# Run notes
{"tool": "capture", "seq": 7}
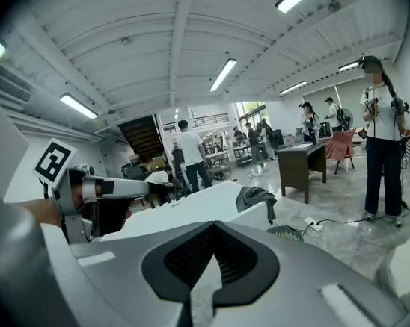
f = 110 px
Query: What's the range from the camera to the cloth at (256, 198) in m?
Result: It's 0.78 metres away.
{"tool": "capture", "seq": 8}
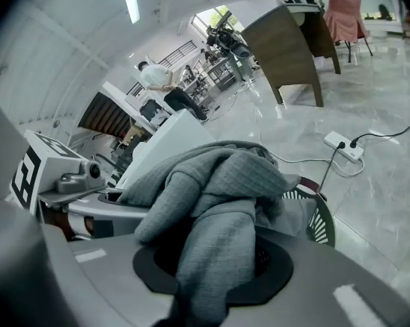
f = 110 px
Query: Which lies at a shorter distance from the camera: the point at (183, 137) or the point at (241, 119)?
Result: The closer one is the point at (183, 137).
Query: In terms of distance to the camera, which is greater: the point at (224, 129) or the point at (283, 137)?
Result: The point at (224, 129), by depth.
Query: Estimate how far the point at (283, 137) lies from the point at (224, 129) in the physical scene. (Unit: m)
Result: Around 0.78 metres, point to point.
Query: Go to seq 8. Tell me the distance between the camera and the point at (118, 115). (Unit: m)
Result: 3.50 metres from the camera.
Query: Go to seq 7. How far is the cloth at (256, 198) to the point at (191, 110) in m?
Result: That's roughly 5.06 metres.
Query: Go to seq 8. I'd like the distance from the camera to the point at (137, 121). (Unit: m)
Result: 3.01 metres.
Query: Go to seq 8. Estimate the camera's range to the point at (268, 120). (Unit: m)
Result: Around 0.89 metres.
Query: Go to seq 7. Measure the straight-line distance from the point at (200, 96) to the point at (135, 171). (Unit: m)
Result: ~3.21 metres
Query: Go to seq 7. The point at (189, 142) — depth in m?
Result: 2.10 metres or so.
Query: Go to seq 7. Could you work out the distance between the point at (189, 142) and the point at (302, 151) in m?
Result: Around 1.80 metres.
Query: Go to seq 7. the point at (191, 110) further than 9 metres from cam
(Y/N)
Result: N
